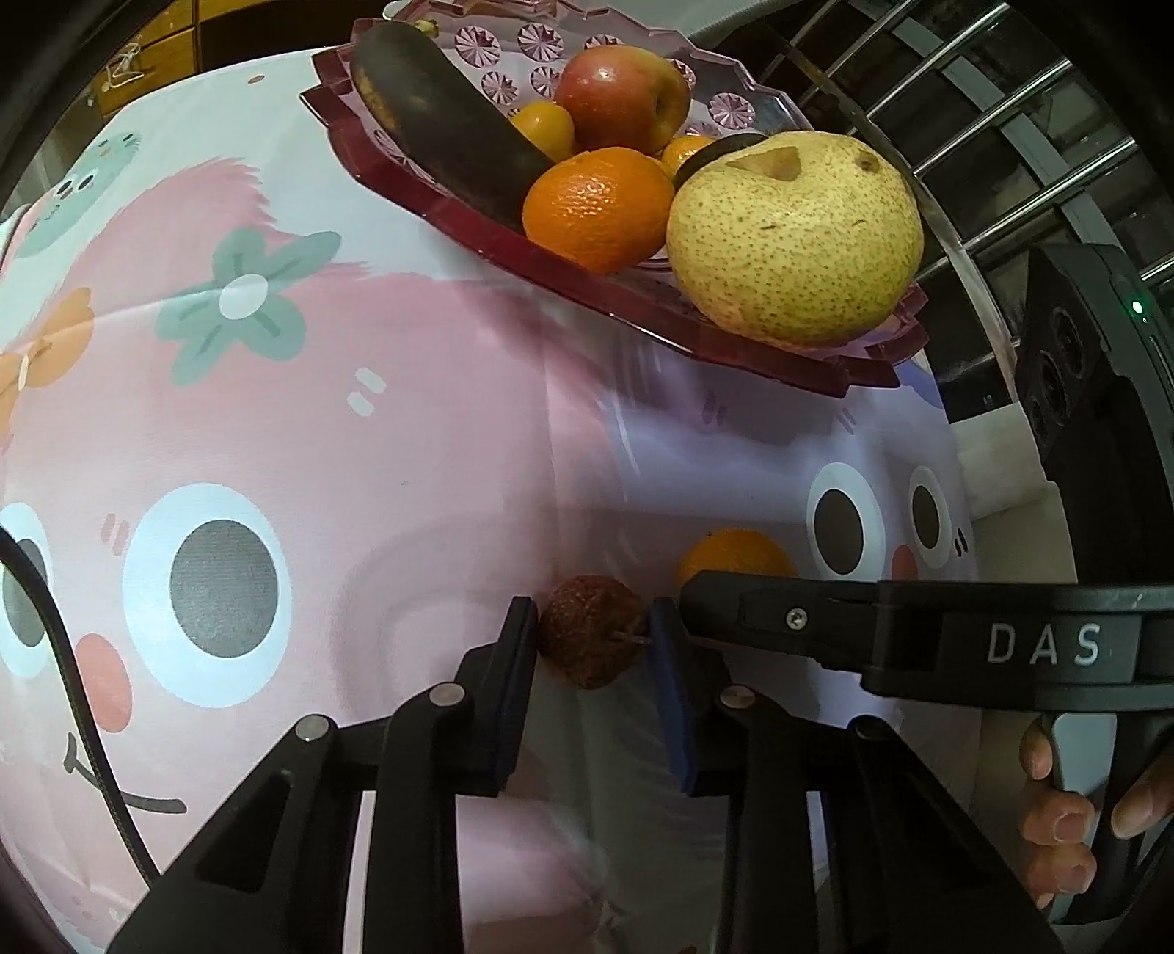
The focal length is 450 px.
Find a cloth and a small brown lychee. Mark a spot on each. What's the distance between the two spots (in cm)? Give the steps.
Cloth: at (308, 411), depth ~ 12.2 cm
Small brown lychee: at (593, 640), depth ~ 11.1 cm
Gap in the image plane ~ 11.0 cm
Depth gap = 12.2 - 11.1 = 1.1 cm
Straight-line distance = sqrt(gap in the image plane**2 + depth gap**2) = sqrt(11.0**2 + 1.1**2) = 11.1 cm
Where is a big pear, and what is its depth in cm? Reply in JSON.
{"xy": [796, 238], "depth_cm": 7.8}
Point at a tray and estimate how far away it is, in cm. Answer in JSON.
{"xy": [695, 334], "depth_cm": 8.7}
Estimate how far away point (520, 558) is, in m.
0.137
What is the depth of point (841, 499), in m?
0.194
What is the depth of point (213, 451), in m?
0.108
